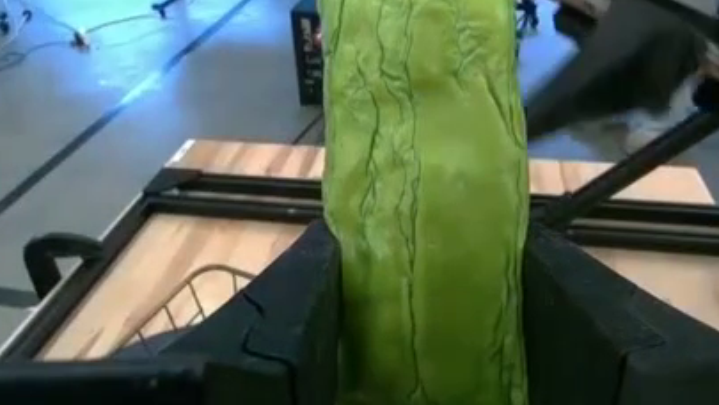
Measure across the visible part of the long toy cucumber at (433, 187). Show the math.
True span ≈ 3.4 cm
Edge pixels: (322, 191), (527, 185)
Apparent span = sqrt((527 - 322)^2 + (191 - 185)^2) = 205 px
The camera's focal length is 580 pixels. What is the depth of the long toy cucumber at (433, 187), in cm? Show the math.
Distance from the camera = focal length * true span / apparent span = 580 * 3.4 / 205 = 9.6 cm
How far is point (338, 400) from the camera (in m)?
0.10
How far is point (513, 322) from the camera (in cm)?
8.9
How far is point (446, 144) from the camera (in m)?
0.09
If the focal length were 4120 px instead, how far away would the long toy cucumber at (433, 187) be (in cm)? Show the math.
Distance from the camera = focal length * true span / apparent span = 4120 * 3.4 / 205 = 68.3 cm
